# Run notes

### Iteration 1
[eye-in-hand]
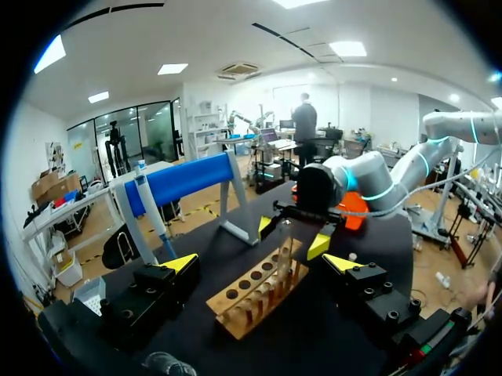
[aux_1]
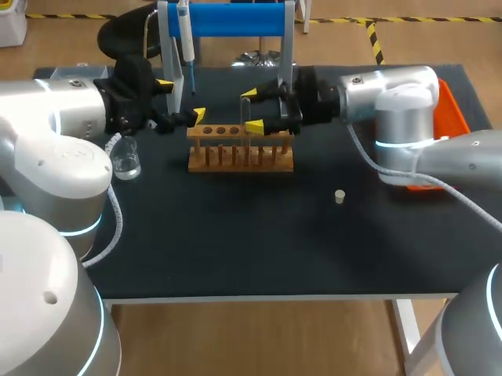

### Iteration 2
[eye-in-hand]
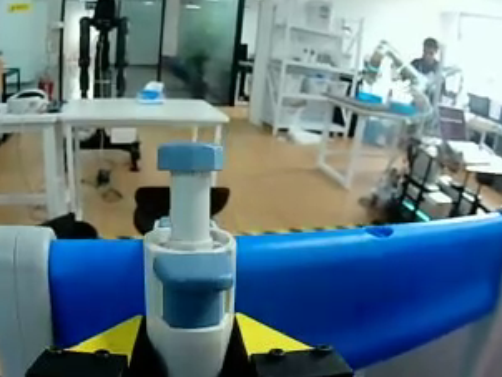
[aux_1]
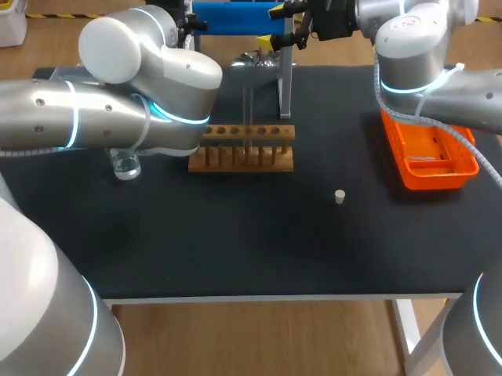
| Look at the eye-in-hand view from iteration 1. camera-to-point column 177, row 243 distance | 49 cm |
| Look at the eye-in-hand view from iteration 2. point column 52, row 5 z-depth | 431 cm |
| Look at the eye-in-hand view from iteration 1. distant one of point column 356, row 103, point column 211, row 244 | point column 356, row 103 |
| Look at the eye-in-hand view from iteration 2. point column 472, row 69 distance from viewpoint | 478 cm |
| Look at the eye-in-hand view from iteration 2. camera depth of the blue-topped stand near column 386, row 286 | 13 cm |
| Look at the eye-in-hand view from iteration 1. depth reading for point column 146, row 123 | 423 cm |
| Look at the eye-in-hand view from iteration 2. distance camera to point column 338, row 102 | 308 cm |
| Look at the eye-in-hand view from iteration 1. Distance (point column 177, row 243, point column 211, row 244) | 12 cm |
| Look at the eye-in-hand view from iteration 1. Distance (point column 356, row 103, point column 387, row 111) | 98 cm |
